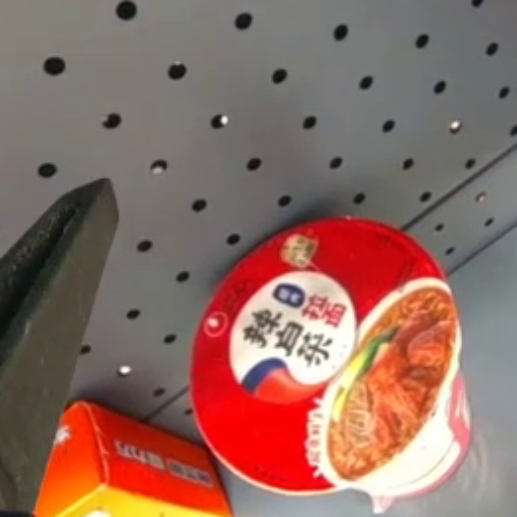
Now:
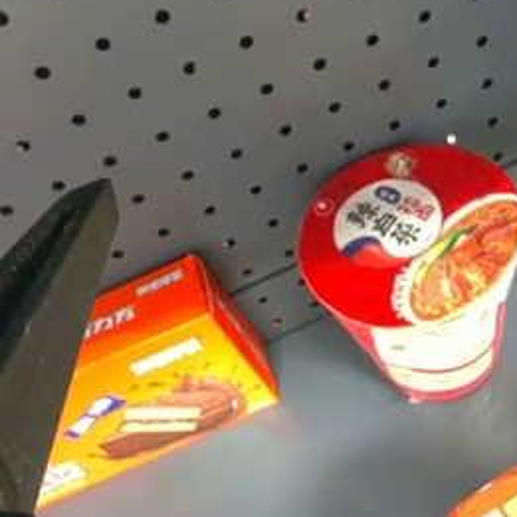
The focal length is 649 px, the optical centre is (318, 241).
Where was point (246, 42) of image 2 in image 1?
[47, 170]
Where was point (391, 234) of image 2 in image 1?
[298, 352]
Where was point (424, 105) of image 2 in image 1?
[315, 171]
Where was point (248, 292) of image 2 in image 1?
[167, 410]
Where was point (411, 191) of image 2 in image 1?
[315, 286]
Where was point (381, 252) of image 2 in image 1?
[288, 380]
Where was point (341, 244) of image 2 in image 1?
[241, 374]
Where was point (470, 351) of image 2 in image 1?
[427, 464]
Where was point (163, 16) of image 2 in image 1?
out of view
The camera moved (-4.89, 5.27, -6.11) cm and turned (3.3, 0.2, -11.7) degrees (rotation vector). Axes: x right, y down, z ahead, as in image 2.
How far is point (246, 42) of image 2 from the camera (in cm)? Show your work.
In image 1: (47, 170)
Lens distortion: small
Corrected for the turn = (47, 170) rotated by (-3.3, -0.2, 11.7) degrees = (62, 154)
Shift in x = 62 - 246 = -184 px
Pixels from centre = 62 - 318 = -256 px
Depth = (focal length * move right - pixels from centre * move ahead) / shift = (649 * (-4.89) - (-256) * (-6.11)) / (-184) = (-3173.61 - 1564.16) / (-184) = -4737.77 / (-184) = 25.7 cm
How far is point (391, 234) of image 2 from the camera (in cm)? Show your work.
In image 1: (298, 352)
Lens distortion: small
Corrected for the turn = (298, 352) rotated by (-3.3, -0.2, 11.7) degrees = (269, 384)
Shift in y = 384 - 234 = 150 px
Pixels from centre = 384 - 241 = 143 px
Depth = (focal length * move down - pixels from centre * move ahead) / shift = (649 * 5.27 - 143 * (-6.11)) / 150 = (3420.23 - (-873.73)) / 150 = 4293.96 / 150 = 28.6 cm
